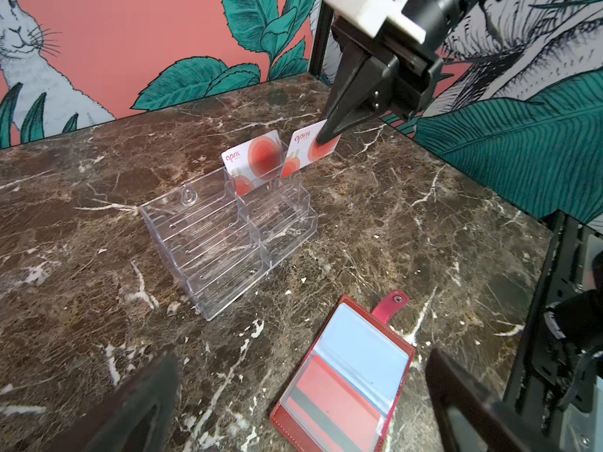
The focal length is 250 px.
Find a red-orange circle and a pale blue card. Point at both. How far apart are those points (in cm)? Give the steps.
Red-orange circle: pixel (319, 152), depth ≈ 27.5 cm
Pale blue card: pixel (363, 344), depth ≈ 30.0 cm
Offset across the image ≈ 21.2 cm
Depth offset = 30.0 − 27.5 = 2.5 cm
Total distance = √(offset across the image² + depth offset²) = √(21.2² + 2.5²) = 21.3 cm
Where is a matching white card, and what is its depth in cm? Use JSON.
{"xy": [254, 164], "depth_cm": 33.6}
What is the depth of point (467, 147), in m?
0.62
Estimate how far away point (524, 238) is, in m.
0.48
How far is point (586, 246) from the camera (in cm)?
49.3
